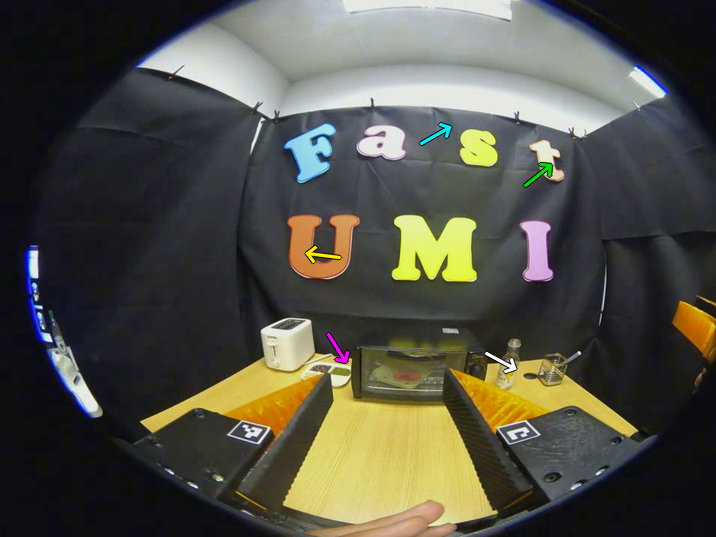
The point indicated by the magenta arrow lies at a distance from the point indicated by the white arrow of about 611 mm.
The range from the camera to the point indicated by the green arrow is 764 mm.
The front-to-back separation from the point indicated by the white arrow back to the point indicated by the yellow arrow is 483 mm.
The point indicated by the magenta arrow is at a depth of 865 mm.
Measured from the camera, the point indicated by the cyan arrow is 892 mm away.
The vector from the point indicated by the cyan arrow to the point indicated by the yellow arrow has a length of 943 mm.
